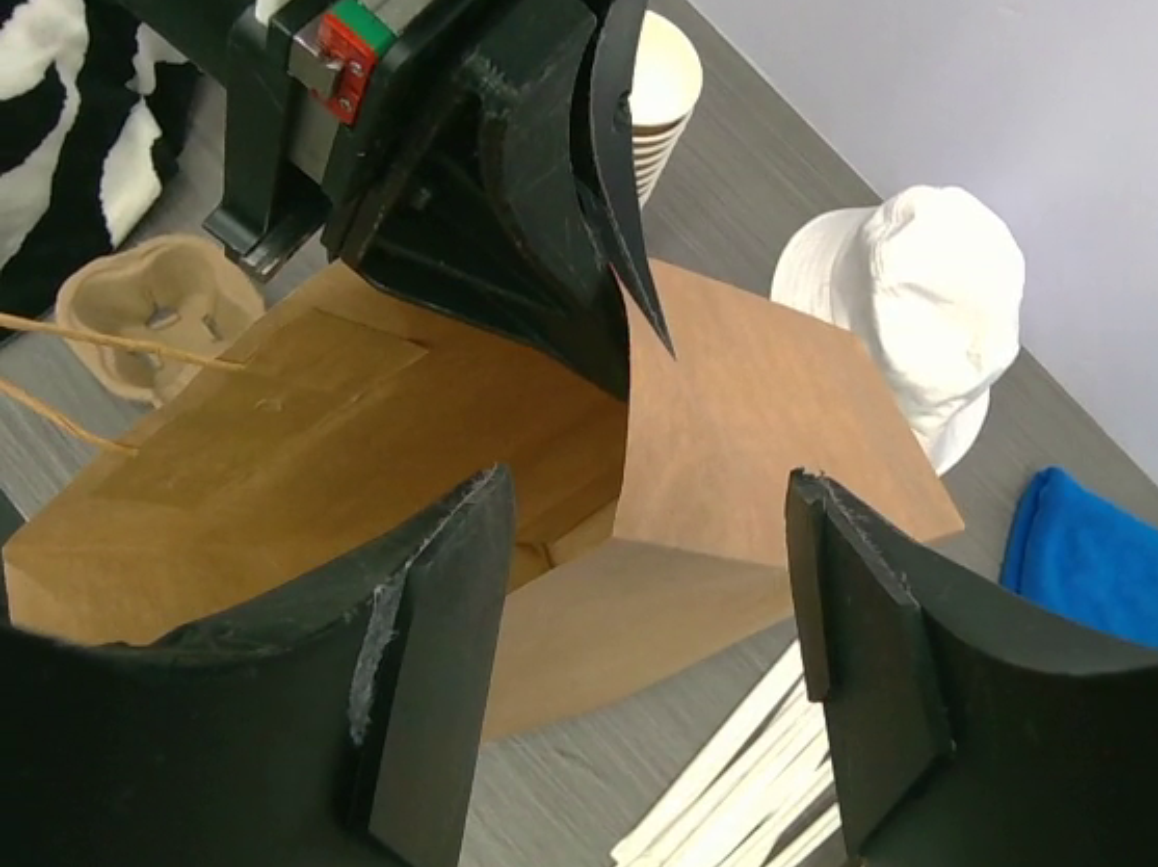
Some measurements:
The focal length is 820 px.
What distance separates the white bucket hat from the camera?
About 0.602 meters
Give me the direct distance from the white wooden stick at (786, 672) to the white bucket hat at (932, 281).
About 0.303 meters
